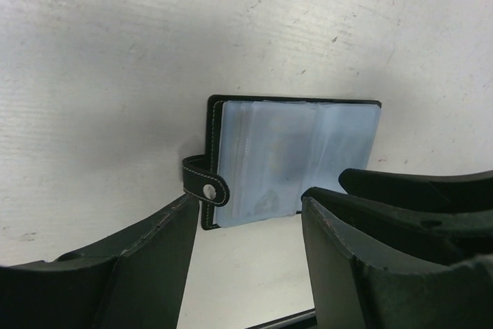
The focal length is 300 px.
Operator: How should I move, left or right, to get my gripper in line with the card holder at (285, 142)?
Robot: The card holder at (285, 142)? right.
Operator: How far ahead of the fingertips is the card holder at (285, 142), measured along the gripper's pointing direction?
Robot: 7.6 cm from the fingertips.
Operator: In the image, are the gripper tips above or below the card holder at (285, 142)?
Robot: The gripper tips appear below the card holder at (285, 142) in the image.
